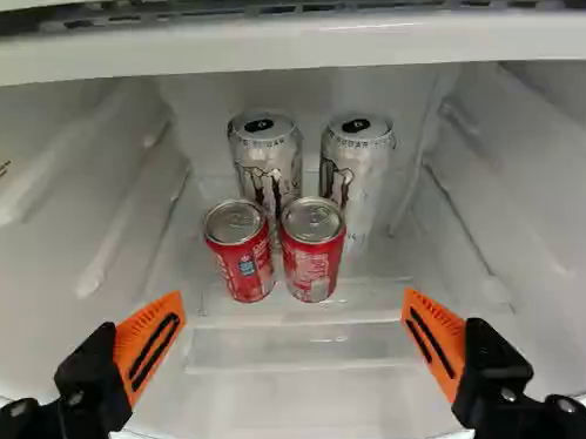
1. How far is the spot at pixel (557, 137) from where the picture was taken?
It's about 23.0 centimetres away.
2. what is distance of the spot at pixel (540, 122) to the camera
Approximately 24.6 centimetres.
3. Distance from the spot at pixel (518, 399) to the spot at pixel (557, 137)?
Somewhere around 22.8 centimetres.
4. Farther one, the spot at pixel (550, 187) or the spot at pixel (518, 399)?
The spot at pixel (550, 187) is the farther one.
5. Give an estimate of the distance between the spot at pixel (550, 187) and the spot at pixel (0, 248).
Roughly 40.1 centimetres in a straight line.
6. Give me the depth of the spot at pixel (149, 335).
Close to 13.7 centimetres.
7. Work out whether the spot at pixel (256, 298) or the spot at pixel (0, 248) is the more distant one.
I'd go with the spot at pixel (256, 298).
